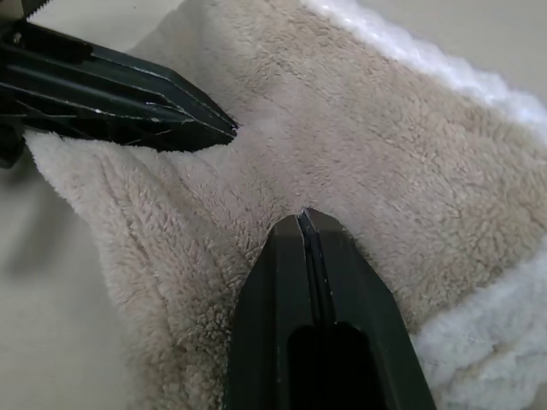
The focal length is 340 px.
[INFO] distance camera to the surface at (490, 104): 3.3 inches.
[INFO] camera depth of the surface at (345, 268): 2.6 inches.
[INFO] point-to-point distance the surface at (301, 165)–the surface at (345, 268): 1.6 inches.
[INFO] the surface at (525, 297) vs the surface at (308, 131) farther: The surface at (308, 131).
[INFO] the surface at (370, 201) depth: 3.5 inches.
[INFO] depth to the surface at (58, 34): 4.0 inches.
